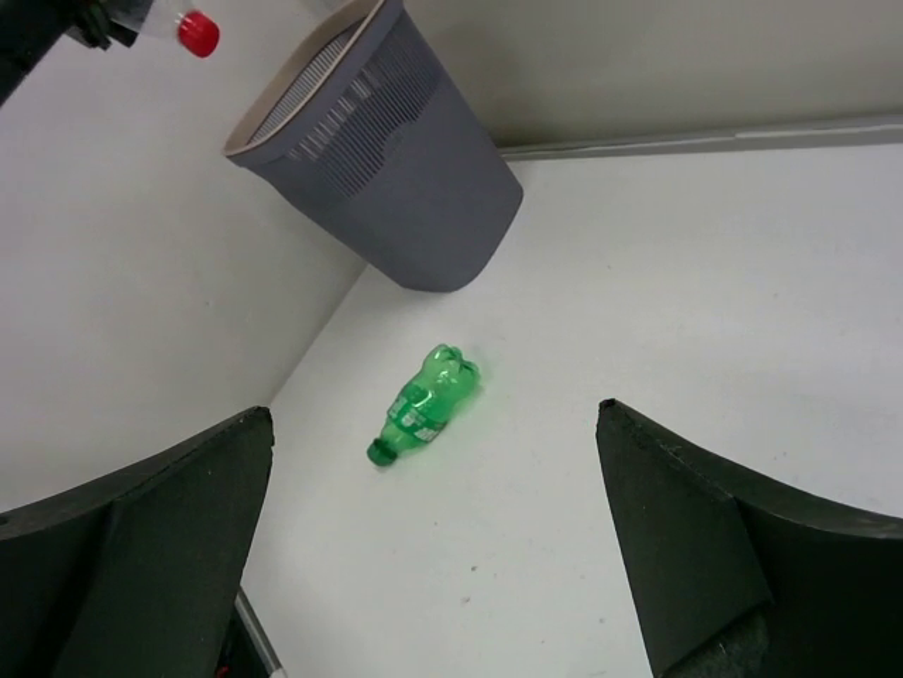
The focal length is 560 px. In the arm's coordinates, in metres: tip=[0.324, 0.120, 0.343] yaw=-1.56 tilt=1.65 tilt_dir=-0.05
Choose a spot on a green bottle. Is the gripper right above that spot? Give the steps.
Green bottle: pixel (446, 380)
Spot straight below the gripper: below the picture
Error right in the picture ≈ -0.190 m
Error up in the picture ≈ 0.301 m
Picture right, in the arm's axes = (cos(yaw), sin(yaw)) = (cos(-1.56), sin(-1.56)) = (0.011, -1.000)
Picture up, in the arm's axes = (-sin(yaw), cos(yaw)) = (1.000, 0.011)
Move = error right · picture right + error up · picture up = -0.190 · (0.011, -1.000) + 0.301 · (1.000, 0.011) = (0.299, 0.193) m
Target = tip + move = (0.324, 0.120) + (0.299, 0.193) = (0.623, 0.313) m
Length of the move = √(0.299² + 0.193²) = 0.356 m
Lined up (within 0.02 m)? 0.356 ≥ 0.02, so no
